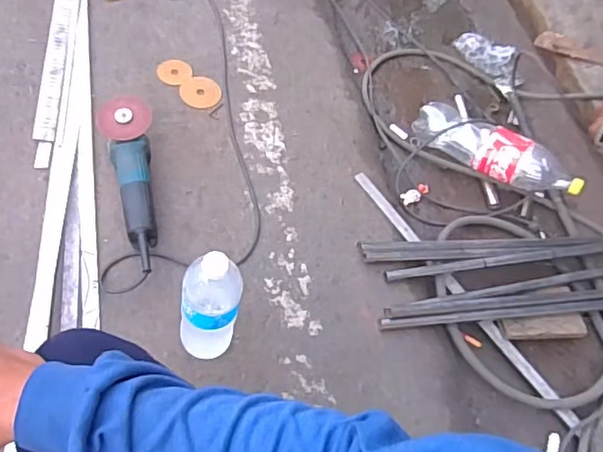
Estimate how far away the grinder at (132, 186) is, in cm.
98.8
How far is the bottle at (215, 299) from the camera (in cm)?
79.2
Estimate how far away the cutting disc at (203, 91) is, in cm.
117.6
